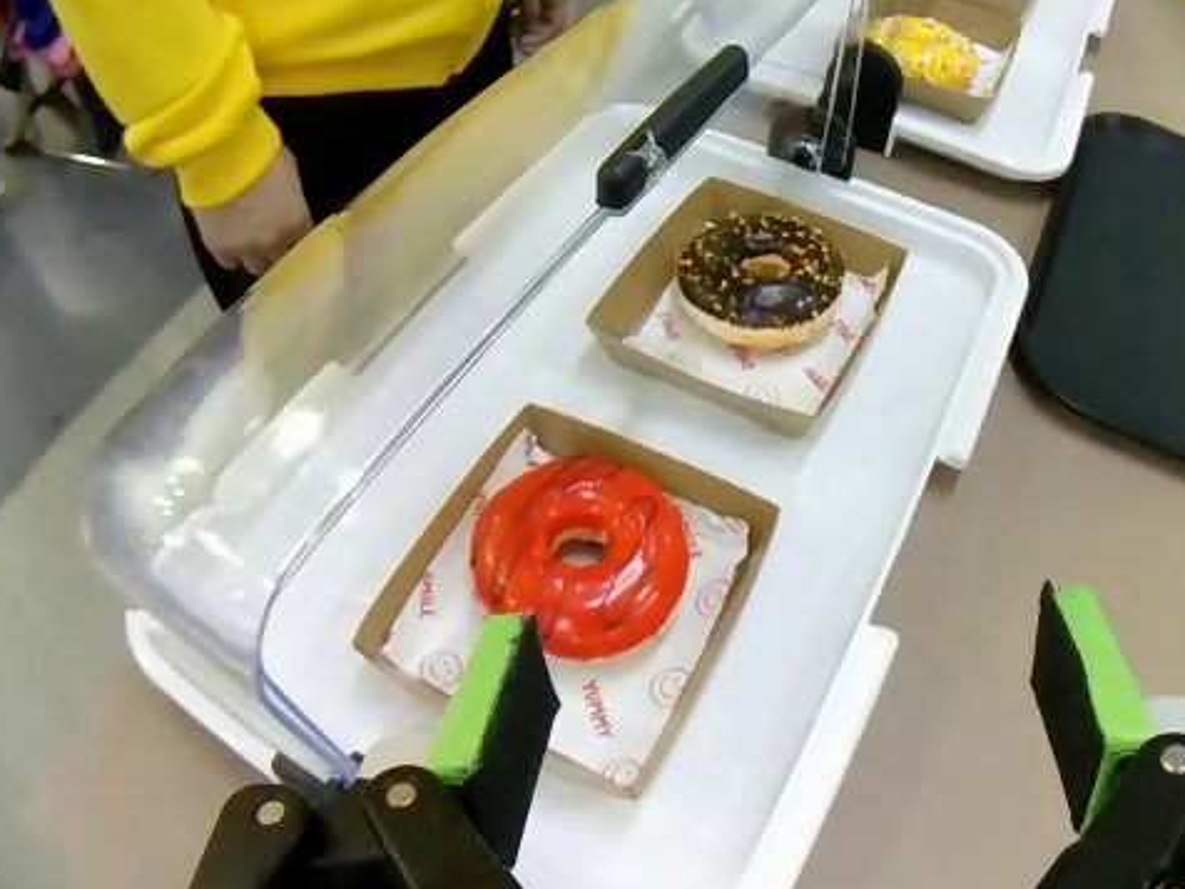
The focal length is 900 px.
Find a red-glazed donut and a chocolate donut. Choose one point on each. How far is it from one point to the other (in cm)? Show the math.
Red-glazed donut: pixel (598, 611), depth ≈ 34.5 cm
Chocolate donut: pixel (758, 275), depth ≈ 49.5 cm
Offset across the image ≈ 16.0 cm
Depth offset = 49.5 - 34.5 = 15.0 cm
Total distance = √(offset across the image² + depth offset²) = √(16.0² + 15.0²) = 21.9 cm
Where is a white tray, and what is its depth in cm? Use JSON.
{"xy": [618, 865], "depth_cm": 30.6}
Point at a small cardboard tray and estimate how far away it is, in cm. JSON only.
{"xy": [641, 285], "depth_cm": 48.7}
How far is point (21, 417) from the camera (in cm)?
154.0
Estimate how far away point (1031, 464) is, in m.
0.457
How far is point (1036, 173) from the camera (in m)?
0.591
